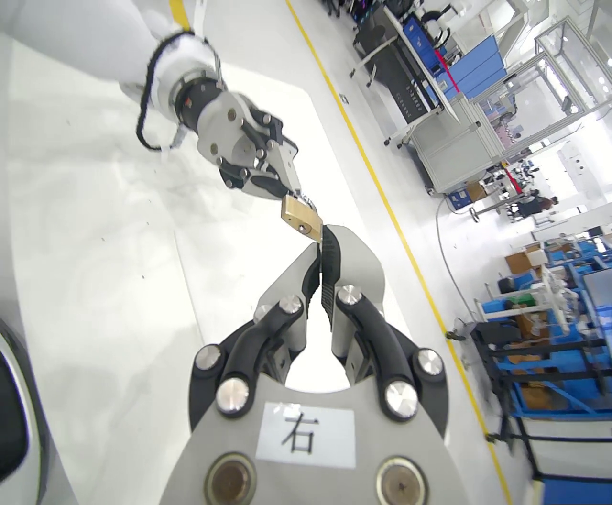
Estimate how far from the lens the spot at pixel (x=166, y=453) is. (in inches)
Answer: about 9.0 in
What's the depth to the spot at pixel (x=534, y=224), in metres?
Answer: about 4.656 m
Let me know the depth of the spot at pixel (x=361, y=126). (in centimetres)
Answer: about 226.6 cm
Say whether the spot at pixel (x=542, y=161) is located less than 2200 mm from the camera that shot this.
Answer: no
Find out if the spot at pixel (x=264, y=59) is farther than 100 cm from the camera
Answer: yes
